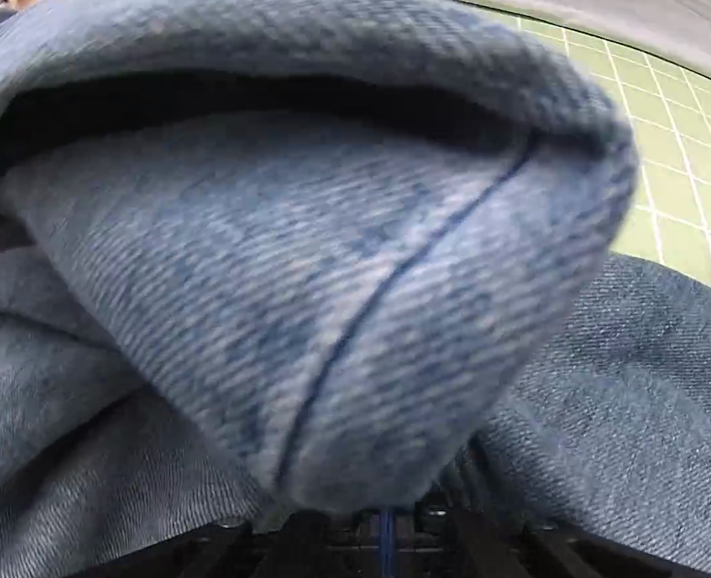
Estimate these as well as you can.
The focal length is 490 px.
the point at (692, 16) observed depth: 0.314 m
the point at (679, 152) depth from viewpoint: 0.267 m
the point at (648, 0) camera distance: 0.319 m
Euclidean distance the point at (685, 6) to the point at (648, 0): 0.037 m
the point at (532, 7) z-depth: 0.342 m
